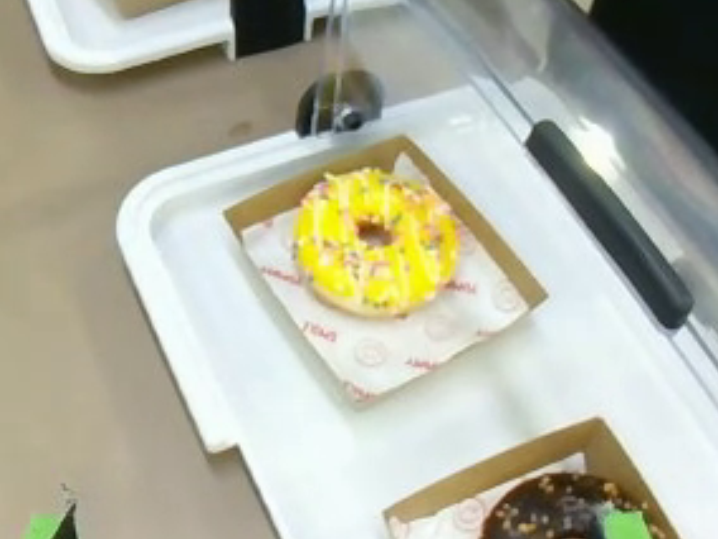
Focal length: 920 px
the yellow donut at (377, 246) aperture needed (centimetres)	9.1
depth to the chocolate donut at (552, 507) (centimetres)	42.2
